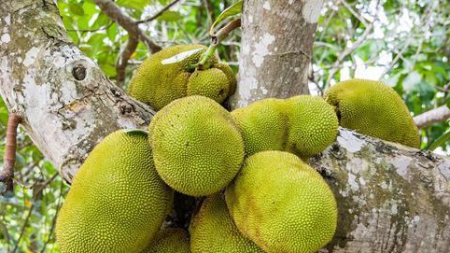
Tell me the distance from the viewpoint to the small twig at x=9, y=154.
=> 209.6 centimeters
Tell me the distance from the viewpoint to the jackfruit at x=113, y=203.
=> 195.8 centimeters
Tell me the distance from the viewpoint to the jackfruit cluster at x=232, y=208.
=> 199.0 centimeters
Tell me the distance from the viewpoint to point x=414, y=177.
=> 207.2 centimeters
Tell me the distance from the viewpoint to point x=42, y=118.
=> 210.1 centimeters
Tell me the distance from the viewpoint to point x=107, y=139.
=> 200.3 centimeters
